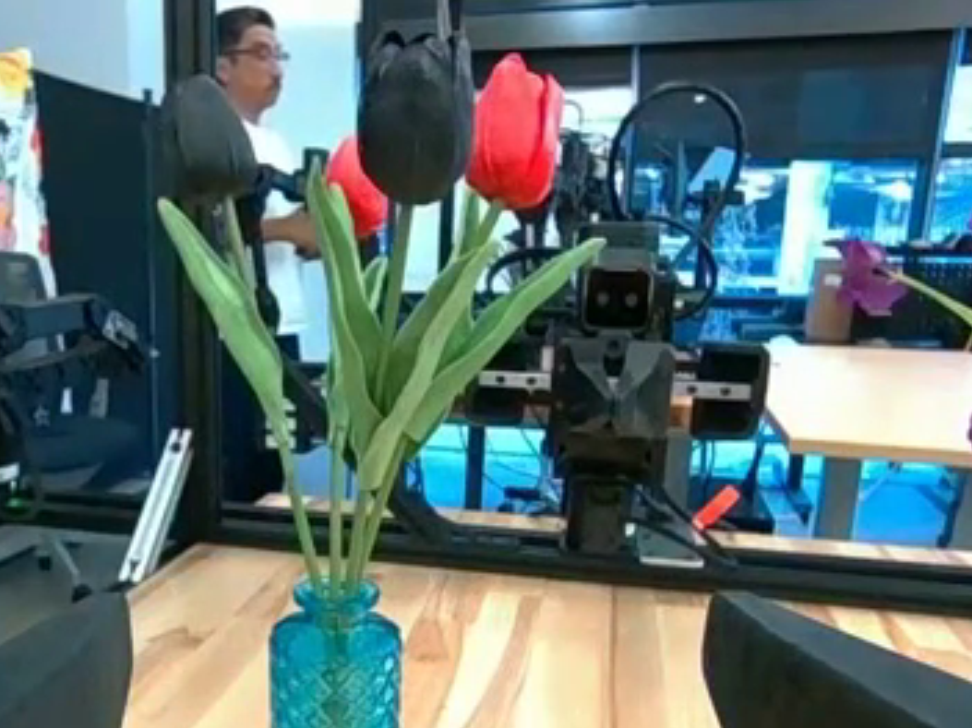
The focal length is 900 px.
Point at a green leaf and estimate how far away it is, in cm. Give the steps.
Pixel: (505, 316)
Endpoints: (404, 430), (569, 250)
Span in the image = sqrt((569 - 404)**2 + (430 - 250)**2) = 244 px
Real span ~ 8.9 cm
Distance from the camera = focal length * real span / span in the image = 900 * 8.9 / 244 = 32.8 cm
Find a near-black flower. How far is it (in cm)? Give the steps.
Pixel: (209, 153)
Endpoints: (209, 78), (209, 200)
Span in the image = 200 - 78 = 122 px
Real span ~ 4.5 cm
Distance from the camera = focal length * real span / span in the image = 900 * 4.5 / 122 = 33.2 cm
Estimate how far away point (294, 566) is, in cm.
78.7
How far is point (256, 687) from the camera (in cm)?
56.4
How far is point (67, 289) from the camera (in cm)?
328.1
